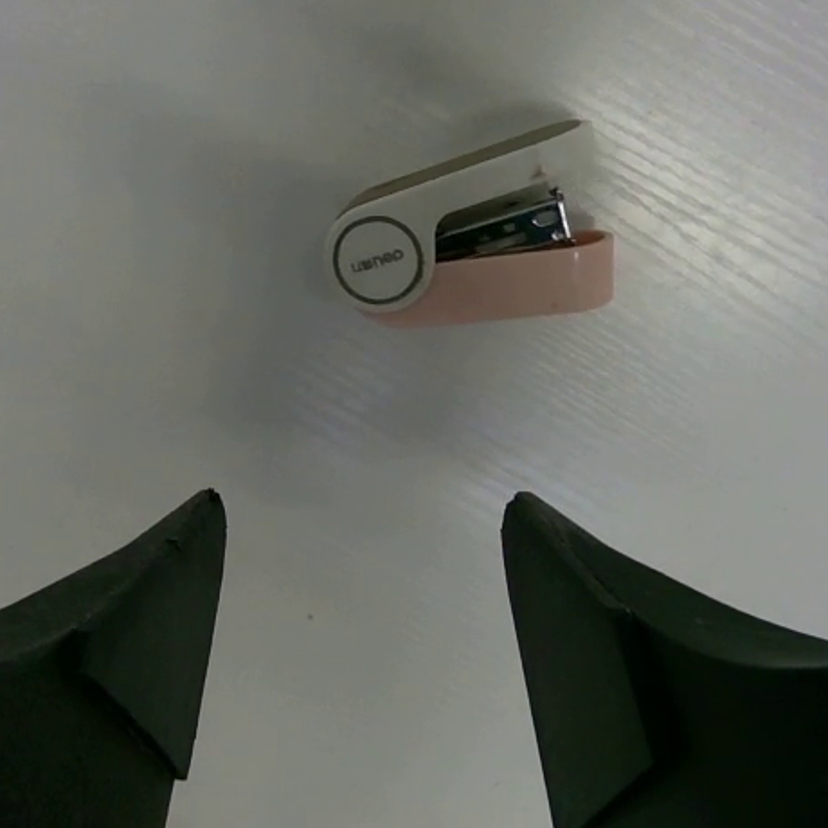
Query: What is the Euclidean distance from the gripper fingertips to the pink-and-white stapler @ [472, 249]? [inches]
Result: 2.6 in.
